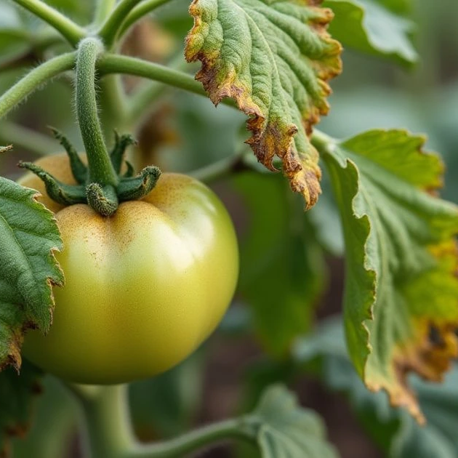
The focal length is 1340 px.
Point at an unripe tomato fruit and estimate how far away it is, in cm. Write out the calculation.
Location: (134, 282)
Opposite edges: (59, 376), (208, 187)
Span in pixels = √((208 - 59)² + (376 - 187)²) = 241 px
Actual span ≈ 7.0 cm
Distance = focal length · actual span / span in pixels = 1340 · 7.0 / 241 = 38.9 cm
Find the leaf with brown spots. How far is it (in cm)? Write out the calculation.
Location: (398, 261)
Opposite edges: (384, 130), (422, 420)
Span in pixels = √((422 - 384)² + (420 - 130)²) = 292 px
Actual span ≈ 9.7 cm
Distance = focal length · actual span / span in pixels = 1340 · 9.7 / 292 = 44.5 cm
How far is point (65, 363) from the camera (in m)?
0.391
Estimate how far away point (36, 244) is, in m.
0.372
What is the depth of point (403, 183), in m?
0.444
